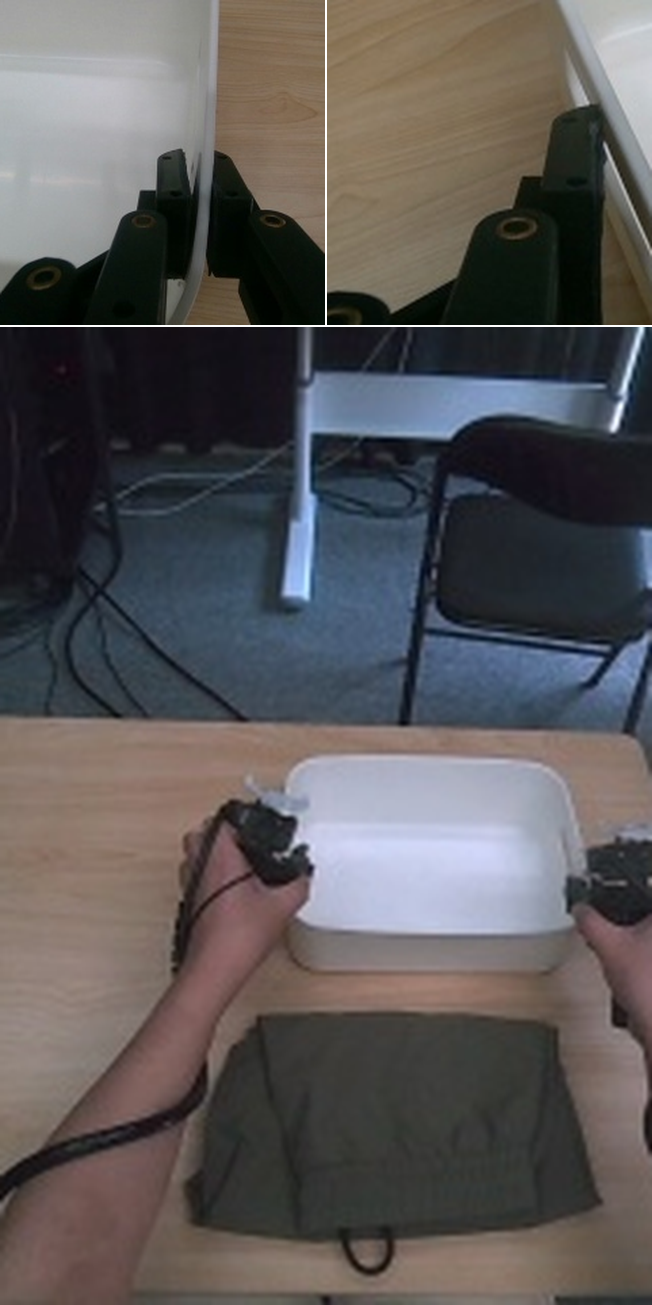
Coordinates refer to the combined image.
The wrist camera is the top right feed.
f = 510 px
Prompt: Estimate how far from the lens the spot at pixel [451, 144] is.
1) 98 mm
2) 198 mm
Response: 2) 198 mm

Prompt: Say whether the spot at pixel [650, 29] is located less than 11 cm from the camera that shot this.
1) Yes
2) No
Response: 2) No

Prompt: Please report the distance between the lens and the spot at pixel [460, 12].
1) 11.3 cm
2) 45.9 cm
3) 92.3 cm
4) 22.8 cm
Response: 4) 22.8 cm

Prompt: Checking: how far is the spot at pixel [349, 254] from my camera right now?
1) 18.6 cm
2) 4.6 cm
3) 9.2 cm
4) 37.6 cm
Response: 1) 18.6 cm

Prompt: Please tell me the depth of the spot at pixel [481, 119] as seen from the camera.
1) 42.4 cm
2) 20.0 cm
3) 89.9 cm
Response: 2) 20.0 cm

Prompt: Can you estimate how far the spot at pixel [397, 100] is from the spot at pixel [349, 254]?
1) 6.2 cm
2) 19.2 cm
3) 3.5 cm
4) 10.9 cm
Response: 1) 6.2 cm

